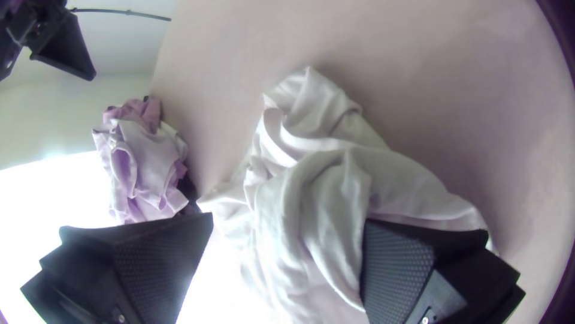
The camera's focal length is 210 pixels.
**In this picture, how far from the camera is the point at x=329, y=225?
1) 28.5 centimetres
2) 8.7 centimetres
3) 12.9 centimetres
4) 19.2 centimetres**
2) 8.7 centimetres

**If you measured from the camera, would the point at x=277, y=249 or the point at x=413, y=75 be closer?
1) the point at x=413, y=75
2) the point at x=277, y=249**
2) the point at x=277, y=249

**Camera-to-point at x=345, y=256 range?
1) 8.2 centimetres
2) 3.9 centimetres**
1) 8.2 centimetres

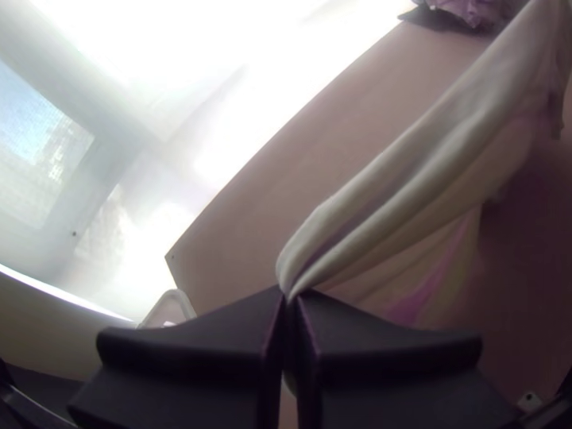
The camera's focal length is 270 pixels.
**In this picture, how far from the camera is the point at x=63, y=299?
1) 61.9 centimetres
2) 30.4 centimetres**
1) 61.9 centimetres

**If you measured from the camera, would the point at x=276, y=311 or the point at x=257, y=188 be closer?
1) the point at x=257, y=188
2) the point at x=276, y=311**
2) the point at x=276, y=311

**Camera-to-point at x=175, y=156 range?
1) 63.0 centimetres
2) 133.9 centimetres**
1) 63.0 centimetres

